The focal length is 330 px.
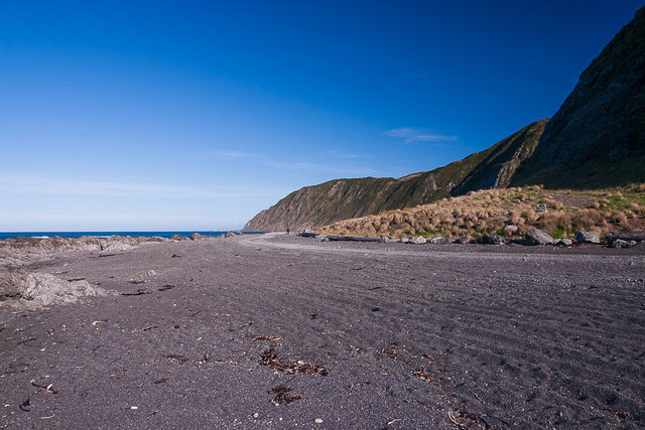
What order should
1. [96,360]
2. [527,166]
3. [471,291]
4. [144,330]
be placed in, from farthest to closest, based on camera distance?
[527,166]
[471,291]
[144,330]
[96,360]

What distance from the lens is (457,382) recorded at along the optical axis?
350cm

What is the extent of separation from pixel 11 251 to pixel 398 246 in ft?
86.8

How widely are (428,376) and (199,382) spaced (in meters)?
2.51

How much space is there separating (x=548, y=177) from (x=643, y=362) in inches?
1466

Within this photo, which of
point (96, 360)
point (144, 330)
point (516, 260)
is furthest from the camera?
point (516, 260)

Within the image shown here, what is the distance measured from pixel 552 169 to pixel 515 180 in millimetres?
6591

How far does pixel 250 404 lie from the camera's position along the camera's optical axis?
3186 millimetres

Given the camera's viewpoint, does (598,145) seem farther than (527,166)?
No

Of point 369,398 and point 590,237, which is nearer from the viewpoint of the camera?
point 369,398

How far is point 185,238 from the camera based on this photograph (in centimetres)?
4616

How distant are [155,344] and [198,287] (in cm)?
446

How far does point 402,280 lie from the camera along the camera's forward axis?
28.3ft

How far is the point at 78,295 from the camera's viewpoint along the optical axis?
797cm

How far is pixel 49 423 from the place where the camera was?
9.64ft

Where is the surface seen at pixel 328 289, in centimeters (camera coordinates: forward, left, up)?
(812, -13, -181)

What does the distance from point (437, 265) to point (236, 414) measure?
886cm

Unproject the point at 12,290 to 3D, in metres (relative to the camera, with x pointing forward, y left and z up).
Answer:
(7.36, 6.83, -1.67)

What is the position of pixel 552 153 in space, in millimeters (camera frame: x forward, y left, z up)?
(40312, -27798, 7421)

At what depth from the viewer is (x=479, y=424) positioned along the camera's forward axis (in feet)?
9.24

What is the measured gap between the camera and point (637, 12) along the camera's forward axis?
4309cm

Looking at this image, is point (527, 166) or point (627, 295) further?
point (527, 166)

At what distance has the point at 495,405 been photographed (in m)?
3.07
